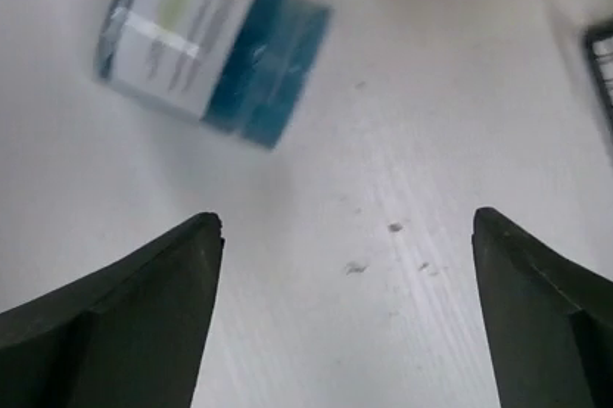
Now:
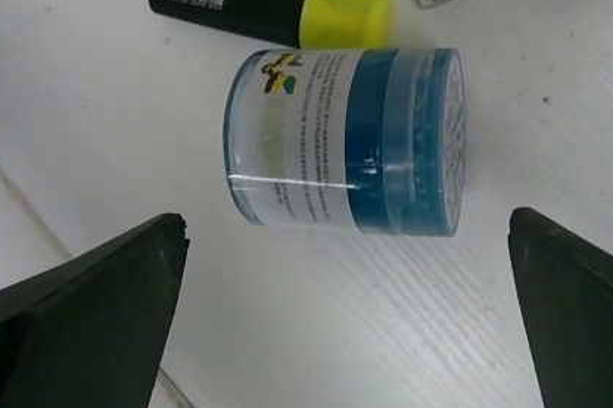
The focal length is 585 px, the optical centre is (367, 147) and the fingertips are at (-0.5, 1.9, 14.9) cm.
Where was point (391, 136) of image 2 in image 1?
[274, 46]
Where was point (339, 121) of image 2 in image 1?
[237, 16]
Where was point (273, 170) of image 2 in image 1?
[159, 28]
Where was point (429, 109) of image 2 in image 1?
[307, 41]
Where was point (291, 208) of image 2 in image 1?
[155, 69]
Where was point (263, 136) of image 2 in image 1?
out of view
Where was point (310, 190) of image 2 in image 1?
[185, 59]
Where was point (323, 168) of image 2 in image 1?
[207, 46]
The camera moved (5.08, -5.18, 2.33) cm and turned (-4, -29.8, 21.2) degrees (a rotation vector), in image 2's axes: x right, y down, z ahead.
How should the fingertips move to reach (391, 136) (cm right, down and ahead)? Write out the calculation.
Same point in image 1: (274, 46)
Lens distortion: small
Corrected for the turn = (274, 46) rotated by (4, 29.8, -21.2) degrees = (541, -17)
Disparity in y = -17 − 136 = -153 px
Pixels from centre = -17 − 147 = -164 px
Depth = (focal length × move down − pixels from centre × move ahead) ÷ disparity = (585 × (-5.18) − (-164) × 2.33) ÷ (-153) = (-3030.3 − (-382.12)) ÷ (-153) = -2648.18 ÷ (-153) = 17.3 cm
Right of the camera = (x − centre x) × depth ÷ focal length = (391 − 367) × 17.3 ÷ 585 = 0.7 cm
Down from the camera = (y − centre y) × depth ÷ focal length = (136 − 147) × 17.3 ÷ 585 = -0.3 cm
Offset = (right, down, depth) − fingertips = (0.7, -0.3, 17.3) − (-0.5, 1.9, 14.9) = (1.2, -2.2, 2.4) cm
Would closing now pinch that exact spot? no
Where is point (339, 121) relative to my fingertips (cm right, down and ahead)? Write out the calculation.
Same point in image 1: (237, 16)
Lens distortion: small
Corrected for the turn = (237, 16) rotated by (4, 29.8, -21.2) degrees = (494, -28)
Disparity in x = 494 − 339 = 155 px
Pixels from centre = 494 − 367 = 127 px
Depth = (focal length × move right − pixels from centre × move ahead) ÷ disparity = (585 × 5.08 − 127 × 2.33) ÷ 155 = (2971.8 − 295.91) ÷ 155 = 2675.89 ÷ 155 = 17.3 cm
Right of the camera = (x − centre x) × depth ÷ focal length = (339 − 367) × 17.3 ÷ 585 = -0.8 cm
Down from the camera = (y − centre y) × depth ÷ focal length = (121 − 147) × 17.3 ÷ 585 = -0.8 cm
Offset = (right, down, depth) − fingertips = (-0.8, -0.8, 17.3) − (-0.5, 1.9, 14.9) = (-0.3, -2.7, 2.4) cm
Would closing now pinch that exact spot? no
